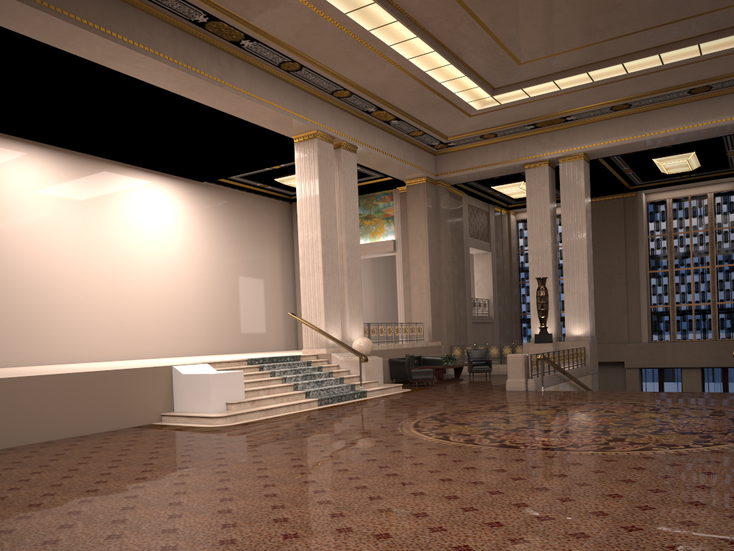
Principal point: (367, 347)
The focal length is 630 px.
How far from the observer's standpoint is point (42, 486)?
20.1ft

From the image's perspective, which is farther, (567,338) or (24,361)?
(567,338)

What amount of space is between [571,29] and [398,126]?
591 cm

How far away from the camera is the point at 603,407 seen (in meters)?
10.4

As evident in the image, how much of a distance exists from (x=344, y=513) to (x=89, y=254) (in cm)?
1401

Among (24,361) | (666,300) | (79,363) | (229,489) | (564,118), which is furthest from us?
(666,300)

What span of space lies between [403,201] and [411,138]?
2.78 meters

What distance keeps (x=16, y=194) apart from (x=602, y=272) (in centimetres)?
1982

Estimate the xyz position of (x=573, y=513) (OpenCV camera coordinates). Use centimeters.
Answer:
(147, 118, 450)

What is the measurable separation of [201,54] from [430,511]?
10649mm

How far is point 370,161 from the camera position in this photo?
59.2ft

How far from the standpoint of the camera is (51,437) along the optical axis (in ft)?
30.4

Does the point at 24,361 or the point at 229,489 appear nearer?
the point at 229,489

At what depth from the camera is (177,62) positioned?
11.5 m

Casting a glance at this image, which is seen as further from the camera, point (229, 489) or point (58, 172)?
point (58, 172)

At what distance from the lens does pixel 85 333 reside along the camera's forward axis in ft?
53.0

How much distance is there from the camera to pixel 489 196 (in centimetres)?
2406

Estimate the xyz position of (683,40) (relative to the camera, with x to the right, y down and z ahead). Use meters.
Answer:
(6.84, -6.64, 13.64)

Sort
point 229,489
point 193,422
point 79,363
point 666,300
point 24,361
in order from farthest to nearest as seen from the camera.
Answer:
1. point 666,300
2. point 79,363
3. point 24,361
4. point 193,422
5. point 229,489

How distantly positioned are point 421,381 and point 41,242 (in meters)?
9.85

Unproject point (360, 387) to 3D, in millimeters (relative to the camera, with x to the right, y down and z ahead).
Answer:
(-154, 881, 14277)

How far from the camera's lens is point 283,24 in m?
12.0

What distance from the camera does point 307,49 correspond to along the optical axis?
13.0 meters
